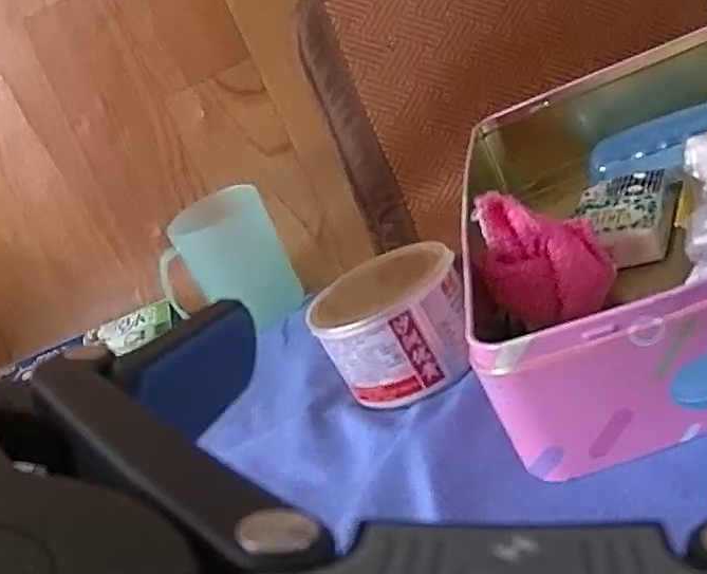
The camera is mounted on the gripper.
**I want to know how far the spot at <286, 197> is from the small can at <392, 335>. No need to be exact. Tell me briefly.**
Best guess: 0.32 m.

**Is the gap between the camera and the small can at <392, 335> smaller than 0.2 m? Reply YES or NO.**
NO.

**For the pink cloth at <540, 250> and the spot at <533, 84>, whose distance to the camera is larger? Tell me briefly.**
The spot at <533, 84> sits farther back.

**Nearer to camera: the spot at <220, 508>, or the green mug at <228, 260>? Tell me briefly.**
That's the spot at <220, 508>.

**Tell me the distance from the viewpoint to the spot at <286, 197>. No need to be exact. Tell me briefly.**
0.68 m, roughly.

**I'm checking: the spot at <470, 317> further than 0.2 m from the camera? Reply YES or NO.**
YES.

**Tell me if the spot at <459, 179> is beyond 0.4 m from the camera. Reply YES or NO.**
YES.

